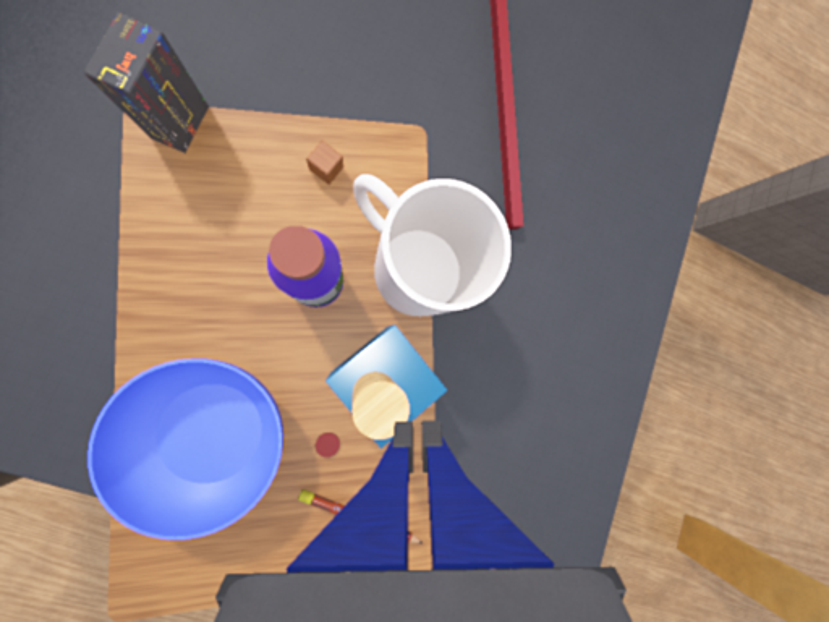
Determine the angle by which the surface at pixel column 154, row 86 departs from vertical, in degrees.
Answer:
0 degrees
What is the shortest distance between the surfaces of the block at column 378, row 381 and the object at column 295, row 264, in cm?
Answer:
4.7 cm
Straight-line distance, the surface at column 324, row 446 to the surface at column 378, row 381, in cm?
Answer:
13.7 cm
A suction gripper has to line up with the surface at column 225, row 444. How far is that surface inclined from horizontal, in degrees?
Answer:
0 degrees
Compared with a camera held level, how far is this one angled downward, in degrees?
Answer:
79 degrees
